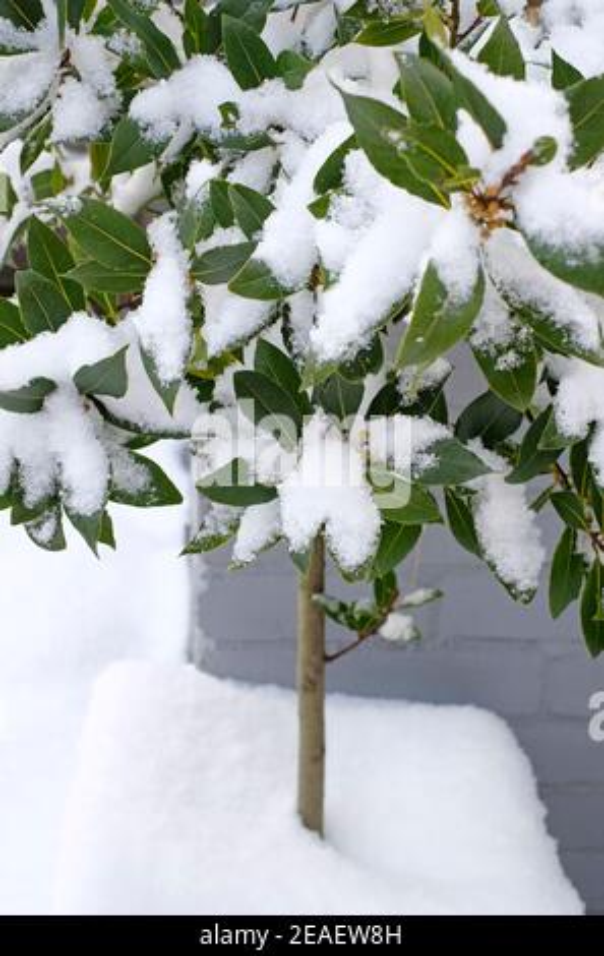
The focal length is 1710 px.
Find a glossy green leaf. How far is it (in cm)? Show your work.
Position in the image: (438, 318)
Edge pixels: (401, 367), (478, 269)
Apparent size = √((478 - 401)² + (367 - 269)²) = 125 px
Actual size ≈ 6.5 cm
Distance from the camera = focal length × actual size / apparent size = 1710 × 6.5 / 125 = 88.9 cm
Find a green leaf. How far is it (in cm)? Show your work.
Position in the image: (405, 147)
Edge pixels: (342, 96), (448, 177)
Apparent size = √((448 - 342)² + (177 - 96)²) = 133 px
Actual size ≈ 7.0 cm
Distance from the camera = focal length × actual size / apparent size = 1710 × 7.0 / 133 = 90.0 cm
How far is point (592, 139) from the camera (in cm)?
91.5
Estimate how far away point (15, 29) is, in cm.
112.3
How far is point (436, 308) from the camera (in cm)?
88.5
